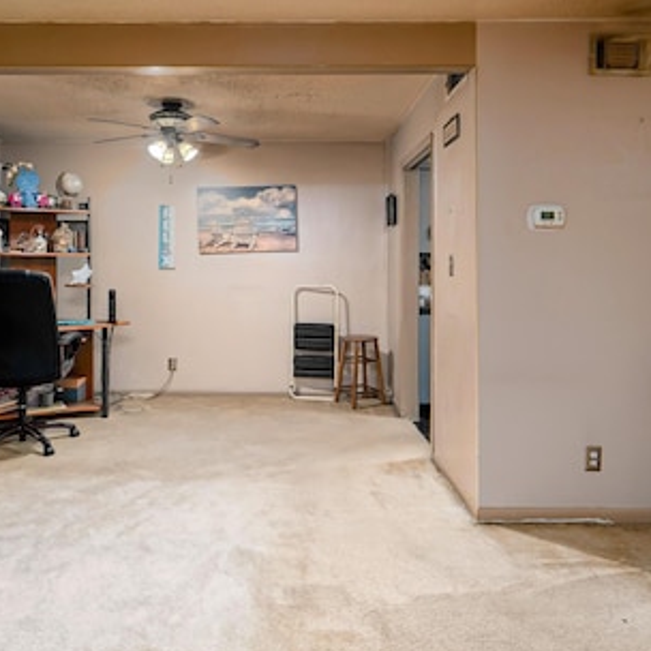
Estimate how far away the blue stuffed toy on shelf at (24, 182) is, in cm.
486.7
